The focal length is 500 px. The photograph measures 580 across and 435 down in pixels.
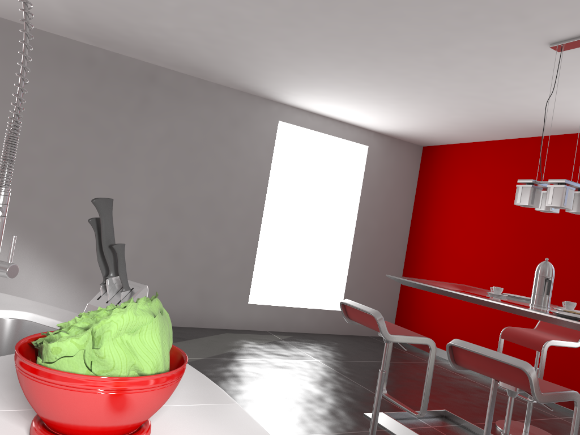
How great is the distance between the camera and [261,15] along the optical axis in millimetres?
3392

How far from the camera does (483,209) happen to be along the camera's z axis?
577 centimetres

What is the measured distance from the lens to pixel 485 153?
586 cm

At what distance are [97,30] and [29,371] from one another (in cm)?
426

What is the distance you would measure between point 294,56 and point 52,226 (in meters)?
2.69

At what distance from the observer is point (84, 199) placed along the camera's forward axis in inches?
188

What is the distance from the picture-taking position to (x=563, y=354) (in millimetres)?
4715

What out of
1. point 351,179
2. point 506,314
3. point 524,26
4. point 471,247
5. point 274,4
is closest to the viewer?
point 524,26

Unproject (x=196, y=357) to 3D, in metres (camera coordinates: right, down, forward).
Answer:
(-0.79, 1.19, 4.26)

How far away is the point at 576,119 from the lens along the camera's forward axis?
14.8 ft

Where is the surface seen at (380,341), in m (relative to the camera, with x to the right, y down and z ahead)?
(1.14, 1.56, 6.32)

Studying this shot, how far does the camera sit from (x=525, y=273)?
5.19 m

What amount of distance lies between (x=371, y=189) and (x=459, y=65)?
2.82 m

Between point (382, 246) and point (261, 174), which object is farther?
point (382, 246)

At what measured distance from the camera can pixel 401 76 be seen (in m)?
4.16

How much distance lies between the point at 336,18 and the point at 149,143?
2513 millimetres

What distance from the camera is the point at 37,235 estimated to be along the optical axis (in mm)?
4588

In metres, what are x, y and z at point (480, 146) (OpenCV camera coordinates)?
(2.26, -0.84, 5.94)

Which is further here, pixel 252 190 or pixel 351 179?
pixel 351 179

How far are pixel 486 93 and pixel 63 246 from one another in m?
4.03

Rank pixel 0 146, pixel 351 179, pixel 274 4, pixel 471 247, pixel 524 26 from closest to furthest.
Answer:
pixel 524 26 → pixel 274 4 → pixel 0 146 → pixel 471 247 → pixel 351 179

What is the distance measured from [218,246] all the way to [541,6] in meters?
3.77

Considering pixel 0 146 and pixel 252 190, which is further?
pixel 252 190
